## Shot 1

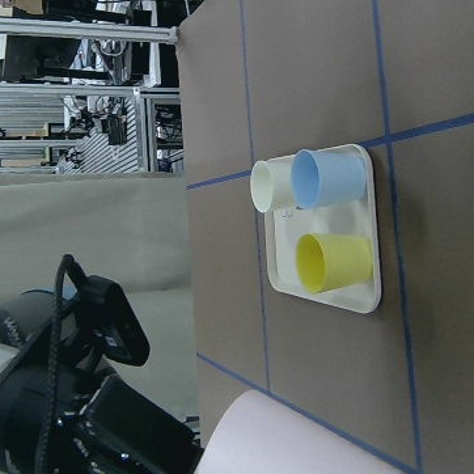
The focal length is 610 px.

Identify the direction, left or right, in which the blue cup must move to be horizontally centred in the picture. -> Left
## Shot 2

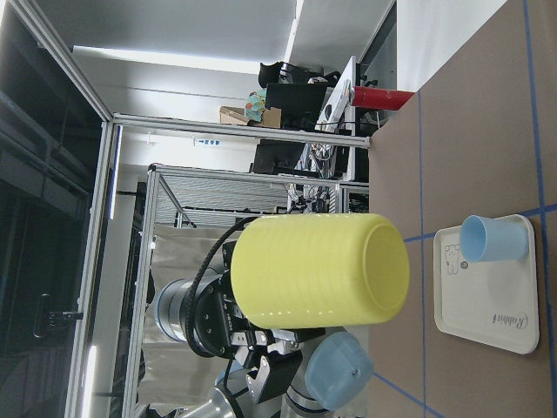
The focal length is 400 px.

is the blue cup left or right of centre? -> Right
